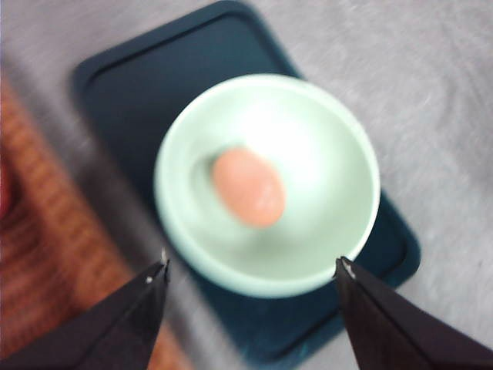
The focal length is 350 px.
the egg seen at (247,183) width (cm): 6.5
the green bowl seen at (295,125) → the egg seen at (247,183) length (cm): 5.6
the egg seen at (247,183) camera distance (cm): 26.8
